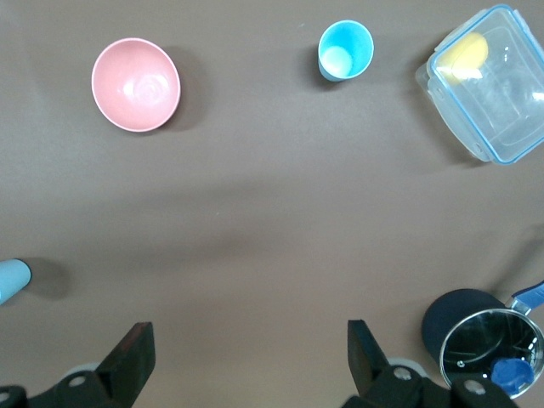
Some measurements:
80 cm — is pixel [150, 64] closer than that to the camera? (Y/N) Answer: Y
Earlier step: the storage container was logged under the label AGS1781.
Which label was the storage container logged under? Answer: The storage container was logged under the label AGS1781.
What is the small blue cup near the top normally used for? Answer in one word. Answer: Drinking
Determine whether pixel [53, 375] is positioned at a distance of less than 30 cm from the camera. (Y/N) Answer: N
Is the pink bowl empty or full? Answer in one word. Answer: Empty
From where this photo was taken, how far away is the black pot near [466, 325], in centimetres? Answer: 56.0 cm
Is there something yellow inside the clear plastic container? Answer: Yes, there is a yellow object inside it.
